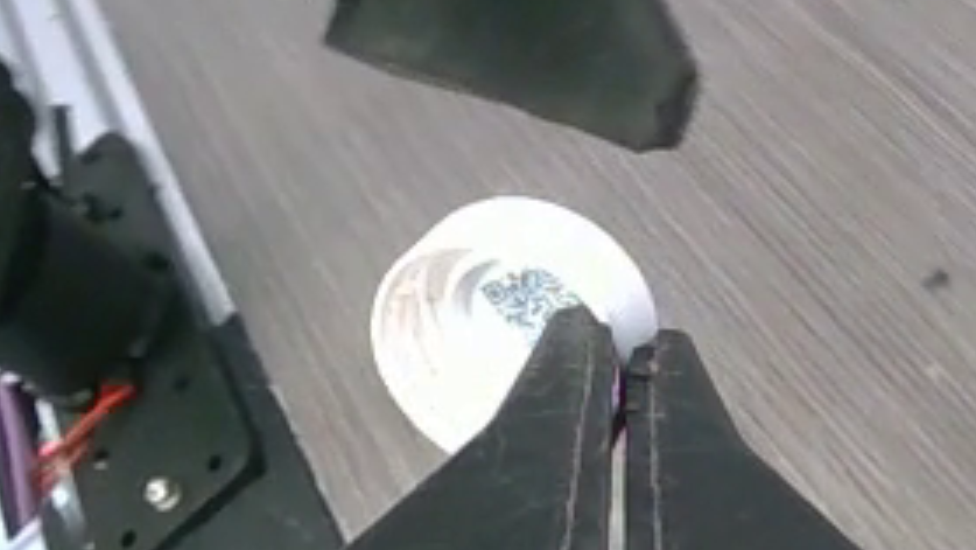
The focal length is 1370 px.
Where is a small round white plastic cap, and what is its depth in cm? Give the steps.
Position in the image: (467, 303)
Edges: (378, 372), (616, 245)
Span in pixels = √((616 − 378)² + (372 − 245)²) = 270 px
Physical span ≈ 3.0 cm
Depth = focal length × physical span / span in pixels = 1370 × 3.0 / 270 = 15.2 cm
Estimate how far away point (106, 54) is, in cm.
62.7
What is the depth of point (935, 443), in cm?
36.1
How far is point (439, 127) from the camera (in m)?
0.504
